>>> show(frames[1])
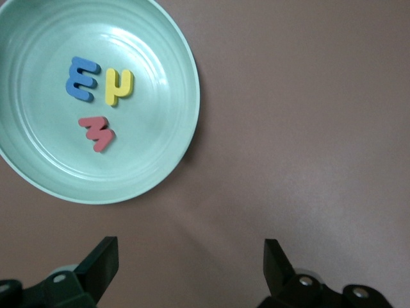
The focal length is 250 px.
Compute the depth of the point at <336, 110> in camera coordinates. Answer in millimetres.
249 millimetres
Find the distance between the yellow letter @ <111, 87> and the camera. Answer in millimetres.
233 millimetres
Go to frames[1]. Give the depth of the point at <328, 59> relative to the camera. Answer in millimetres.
241 millimetres
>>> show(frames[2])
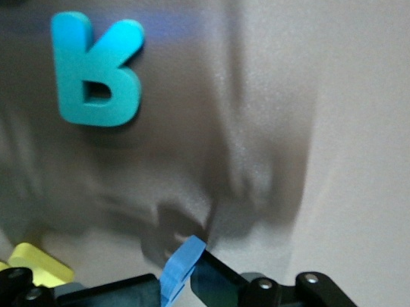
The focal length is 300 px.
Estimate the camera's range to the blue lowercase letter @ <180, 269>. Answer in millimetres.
124 millimetres
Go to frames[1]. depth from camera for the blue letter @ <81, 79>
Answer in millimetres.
233 millimetres
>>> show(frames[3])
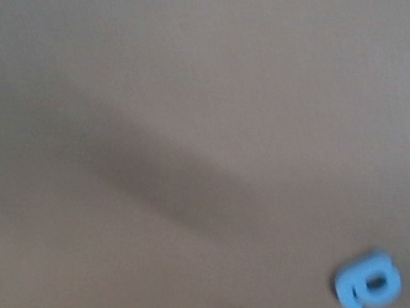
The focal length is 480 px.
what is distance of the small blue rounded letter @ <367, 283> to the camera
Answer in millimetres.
247 millimetres
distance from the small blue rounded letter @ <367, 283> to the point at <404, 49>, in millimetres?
120 millimetres
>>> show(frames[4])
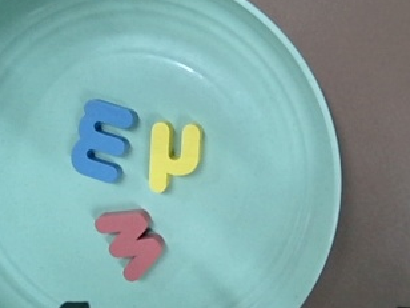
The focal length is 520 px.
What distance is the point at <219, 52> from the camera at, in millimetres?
246 millimetres
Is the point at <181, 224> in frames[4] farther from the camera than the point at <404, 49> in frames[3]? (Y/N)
Y
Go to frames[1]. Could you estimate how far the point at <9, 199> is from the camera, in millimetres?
264 millimetres
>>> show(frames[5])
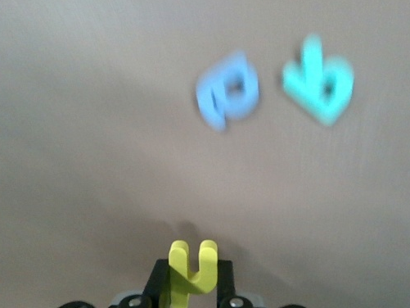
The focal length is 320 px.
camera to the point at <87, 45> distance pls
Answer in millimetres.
174 millimetres
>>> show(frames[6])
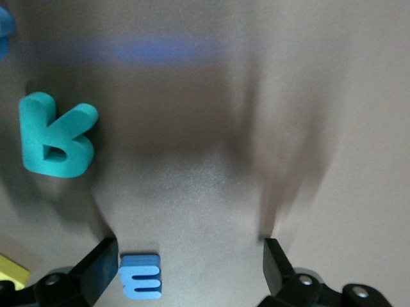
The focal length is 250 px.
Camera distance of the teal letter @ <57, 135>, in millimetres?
97 millimetres
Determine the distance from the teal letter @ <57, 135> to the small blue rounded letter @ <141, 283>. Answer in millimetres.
105 millimetres
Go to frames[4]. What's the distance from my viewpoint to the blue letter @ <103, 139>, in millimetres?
256 millimetres
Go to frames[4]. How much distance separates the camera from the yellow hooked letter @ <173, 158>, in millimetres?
256 millimetres
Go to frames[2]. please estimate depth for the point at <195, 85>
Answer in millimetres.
102 millimetres
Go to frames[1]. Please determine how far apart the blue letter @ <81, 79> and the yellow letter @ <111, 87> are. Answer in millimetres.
30 millimetres
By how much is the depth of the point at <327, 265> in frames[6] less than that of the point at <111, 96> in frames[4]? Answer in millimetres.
87 millimetres
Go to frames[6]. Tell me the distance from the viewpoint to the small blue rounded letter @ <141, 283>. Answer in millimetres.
154 millimetres
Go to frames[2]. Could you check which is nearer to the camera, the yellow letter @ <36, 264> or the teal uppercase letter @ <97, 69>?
The teal uppercase letter
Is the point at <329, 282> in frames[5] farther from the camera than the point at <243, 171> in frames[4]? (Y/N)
N
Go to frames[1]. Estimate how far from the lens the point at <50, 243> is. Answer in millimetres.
272 millimetres
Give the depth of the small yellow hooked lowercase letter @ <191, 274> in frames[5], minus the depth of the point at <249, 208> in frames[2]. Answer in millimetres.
21 millimetres
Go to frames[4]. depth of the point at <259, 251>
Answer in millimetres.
258 millimetres
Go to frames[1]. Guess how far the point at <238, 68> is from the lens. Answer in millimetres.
243 millimetres
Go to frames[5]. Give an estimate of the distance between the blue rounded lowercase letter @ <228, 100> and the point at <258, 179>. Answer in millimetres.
47 millimetres
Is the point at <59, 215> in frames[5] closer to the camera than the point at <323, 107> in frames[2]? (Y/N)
N
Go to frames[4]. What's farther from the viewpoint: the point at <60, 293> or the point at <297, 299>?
The point at <60, 293>
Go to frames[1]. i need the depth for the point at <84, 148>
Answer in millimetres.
250 millimetres
